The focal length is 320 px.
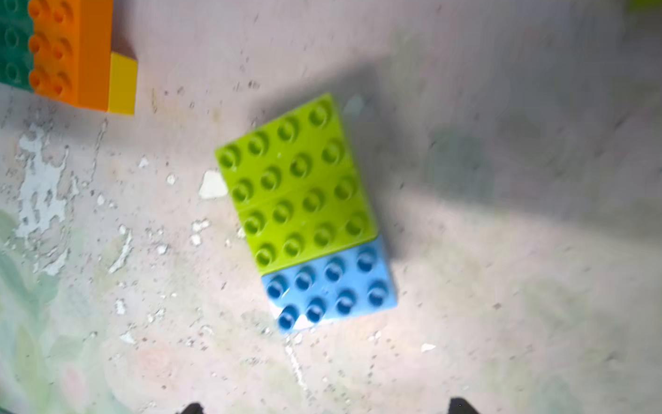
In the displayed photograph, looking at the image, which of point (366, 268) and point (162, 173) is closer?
point (366, 268)

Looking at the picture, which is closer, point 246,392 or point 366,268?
point 366,268

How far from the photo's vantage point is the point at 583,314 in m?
0.165

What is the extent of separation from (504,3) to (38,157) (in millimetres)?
322

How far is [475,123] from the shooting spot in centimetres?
16.8

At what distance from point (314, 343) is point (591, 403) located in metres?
0.156

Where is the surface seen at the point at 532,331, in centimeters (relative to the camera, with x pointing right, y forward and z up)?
(10.9, 17.1, -6.3)

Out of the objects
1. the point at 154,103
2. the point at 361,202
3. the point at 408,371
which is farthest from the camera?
the point at 154,103

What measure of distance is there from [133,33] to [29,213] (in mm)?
165

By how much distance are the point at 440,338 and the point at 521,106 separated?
0.402 feet

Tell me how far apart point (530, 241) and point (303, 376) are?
0.157 metres

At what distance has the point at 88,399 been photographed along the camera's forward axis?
260 millimetres

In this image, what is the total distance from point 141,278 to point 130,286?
14 mm

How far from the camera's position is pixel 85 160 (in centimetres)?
22.9

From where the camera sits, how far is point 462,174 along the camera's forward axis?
0.171m

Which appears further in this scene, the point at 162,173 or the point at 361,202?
the point at 162,173

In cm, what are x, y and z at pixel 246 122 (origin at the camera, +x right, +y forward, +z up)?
(-5.2, 19.7, 4.7)

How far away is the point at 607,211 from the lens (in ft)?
0.519

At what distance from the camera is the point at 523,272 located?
0.555ft

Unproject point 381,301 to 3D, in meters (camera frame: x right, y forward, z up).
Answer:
(0.024, 0.148, -0.042)

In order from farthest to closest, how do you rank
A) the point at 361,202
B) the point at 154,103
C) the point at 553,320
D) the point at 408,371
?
the point at 154,103, the point at 408,371, the point at 553,320, the point at 361,202

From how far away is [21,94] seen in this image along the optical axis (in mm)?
235

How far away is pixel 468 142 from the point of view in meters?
0.169
